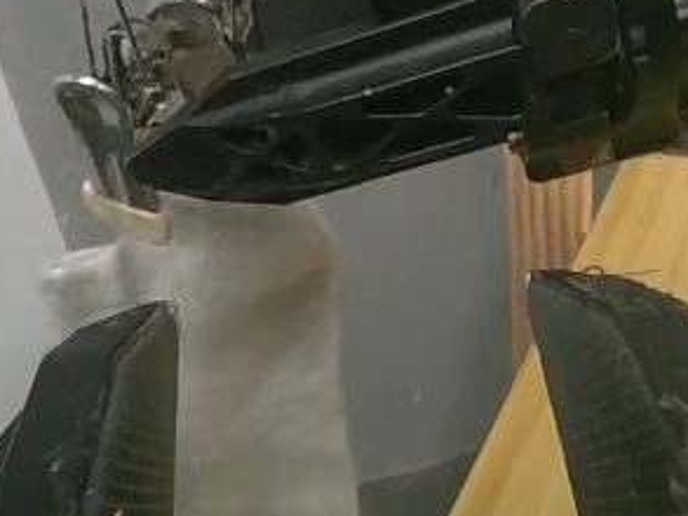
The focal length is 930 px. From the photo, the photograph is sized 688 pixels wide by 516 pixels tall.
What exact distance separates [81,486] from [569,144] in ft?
0.357

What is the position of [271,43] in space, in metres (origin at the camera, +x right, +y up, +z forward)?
(-0.014, 0.042, 0.183)

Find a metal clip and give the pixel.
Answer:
[132, 92]

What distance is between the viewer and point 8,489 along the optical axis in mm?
68

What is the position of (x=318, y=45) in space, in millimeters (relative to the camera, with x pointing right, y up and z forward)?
(-4, 34, 149)

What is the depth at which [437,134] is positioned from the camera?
15.0cm

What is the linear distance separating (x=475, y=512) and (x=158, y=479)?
0.903ft

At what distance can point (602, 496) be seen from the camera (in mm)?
87

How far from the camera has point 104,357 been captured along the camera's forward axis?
0.269ft

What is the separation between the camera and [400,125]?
0.148 meters

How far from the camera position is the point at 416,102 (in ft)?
0.477

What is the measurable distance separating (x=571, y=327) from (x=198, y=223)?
0.318 feet

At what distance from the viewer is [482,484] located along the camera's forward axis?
0.354 meters

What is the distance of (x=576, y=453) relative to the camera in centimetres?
9.7

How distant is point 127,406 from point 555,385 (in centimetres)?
5.0
